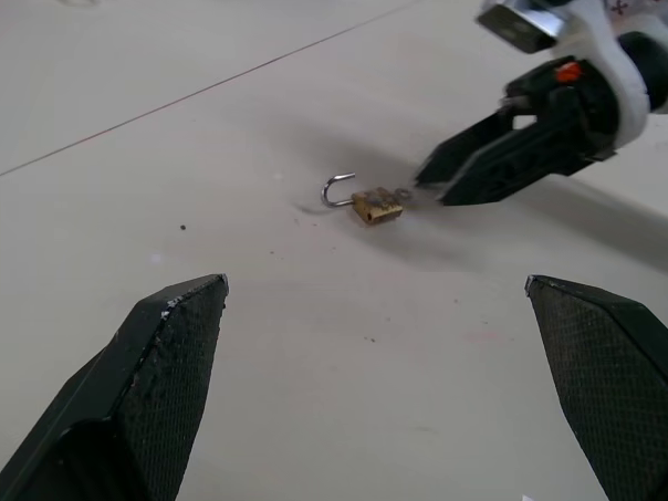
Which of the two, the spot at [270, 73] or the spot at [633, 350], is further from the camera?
spot at [270, 73]
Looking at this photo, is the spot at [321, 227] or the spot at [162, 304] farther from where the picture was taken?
spot at [321, 227]
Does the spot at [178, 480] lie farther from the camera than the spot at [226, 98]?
No.
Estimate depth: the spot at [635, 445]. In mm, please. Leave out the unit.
65
